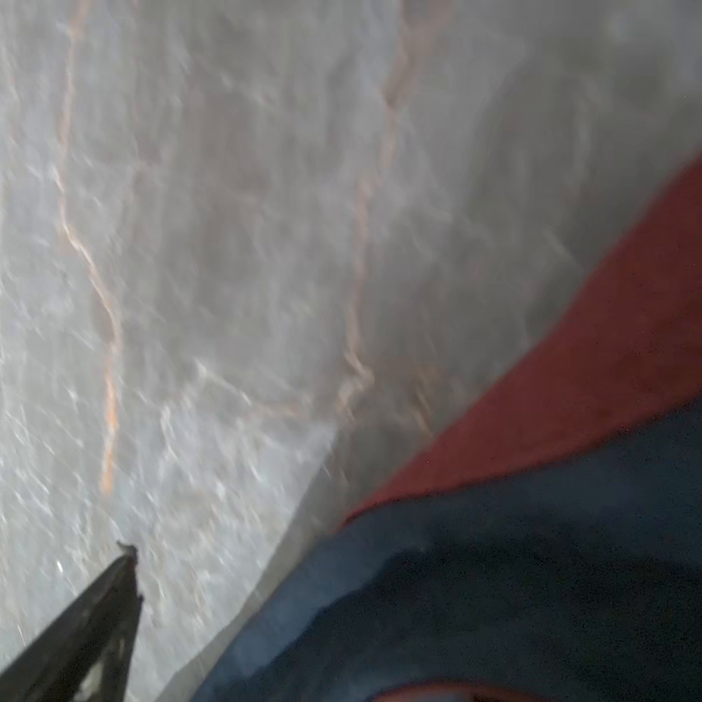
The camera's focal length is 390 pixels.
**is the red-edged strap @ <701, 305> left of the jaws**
no

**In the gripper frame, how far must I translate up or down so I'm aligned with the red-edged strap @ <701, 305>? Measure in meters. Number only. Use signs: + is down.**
-0.066

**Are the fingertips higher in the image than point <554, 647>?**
yes

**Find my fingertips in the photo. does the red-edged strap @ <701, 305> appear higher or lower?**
higher

